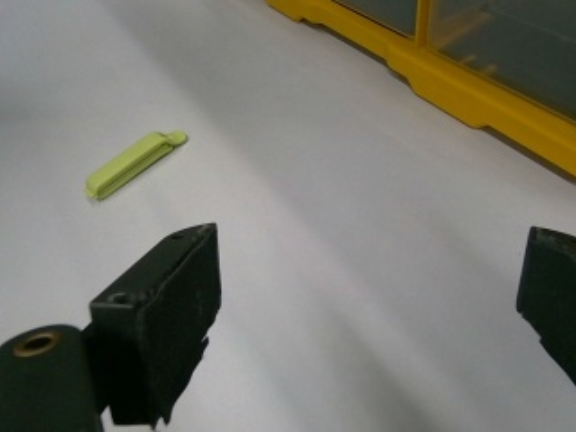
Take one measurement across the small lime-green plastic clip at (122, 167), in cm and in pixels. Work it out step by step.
Actual size ≈ 6.5 cm
Edges: (87, 193), (175, 131)
Size in pixels = √((175 − 87)² + (193 − 131)²) = 108 px
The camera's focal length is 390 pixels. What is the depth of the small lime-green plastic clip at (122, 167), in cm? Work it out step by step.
Depth = focal length × actual size / size in pixels = 390 × 6.5 / 108 = 23.5 cm
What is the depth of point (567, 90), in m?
0.189
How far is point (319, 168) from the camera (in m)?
0.229
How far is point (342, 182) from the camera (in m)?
0.221
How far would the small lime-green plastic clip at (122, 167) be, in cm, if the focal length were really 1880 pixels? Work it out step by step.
Depth = focal length × actual size / size in pixels = 1880 × 6.5 / 108 = 113.1 cm
